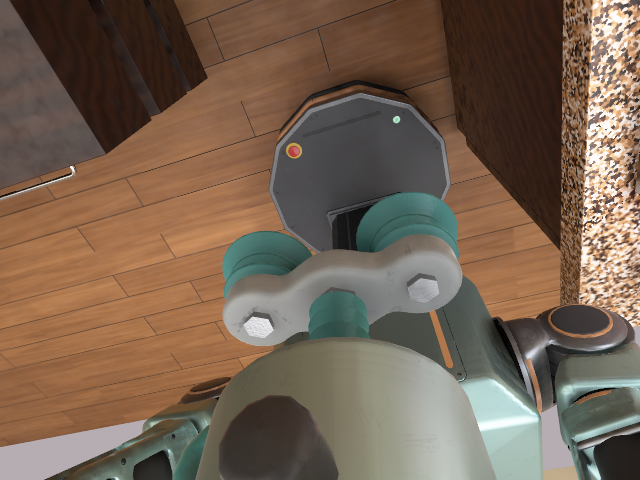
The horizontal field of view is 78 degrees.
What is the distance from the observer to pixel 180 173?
148.7cm

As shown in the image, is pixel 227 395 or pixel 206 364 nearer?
pixel 227 395

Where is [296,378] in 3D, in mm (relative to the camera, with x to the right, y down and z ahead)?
(-4, 22, 62)

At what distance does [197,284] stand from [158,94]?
41.99 inches

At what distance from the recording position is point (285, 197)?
4.103 ft

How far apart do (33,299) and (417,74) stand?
6.302 feet

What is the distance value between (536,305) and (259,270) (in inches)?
78.32

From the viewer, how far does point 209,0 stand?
118.5 centimetres

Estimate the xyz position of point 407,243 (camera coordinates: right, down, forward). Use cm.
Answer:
(2.4, 0.1, 10.7)

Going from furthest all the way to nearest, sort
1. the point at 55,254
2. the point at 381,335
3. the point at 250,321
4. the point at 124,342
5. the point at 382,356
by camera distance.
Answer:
the point at 124,342 > the point at 55,254 > the point at 381,335 > the point at 250,321 > the point at 382,356

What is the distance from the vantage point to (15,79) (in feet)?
1.907

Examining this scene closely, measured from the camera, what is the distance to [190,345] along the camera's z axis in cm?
198.6

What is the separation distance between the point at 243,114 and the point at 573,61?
1.088 metres

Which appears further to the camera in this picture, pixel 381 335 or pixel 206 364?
pixel 206 364

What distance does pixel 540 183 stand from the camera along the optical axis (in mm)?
793

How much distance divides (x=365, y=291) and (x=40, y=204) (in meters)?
1.845

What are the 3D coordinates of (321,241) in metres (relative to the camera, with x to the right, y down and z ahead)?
(0.005, 0.005, 1.337)

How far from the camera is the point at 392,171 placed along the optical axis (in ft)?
3.930

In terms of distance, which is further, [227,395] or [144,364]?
[144,364]

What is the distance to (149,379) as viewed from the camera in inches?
83.99

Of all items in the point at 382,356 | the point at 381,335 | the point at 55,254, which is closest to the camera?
the point at 382,356

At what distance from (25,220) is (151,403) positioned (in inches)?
47.94

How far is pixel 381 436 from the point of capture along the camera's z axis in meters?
0.053
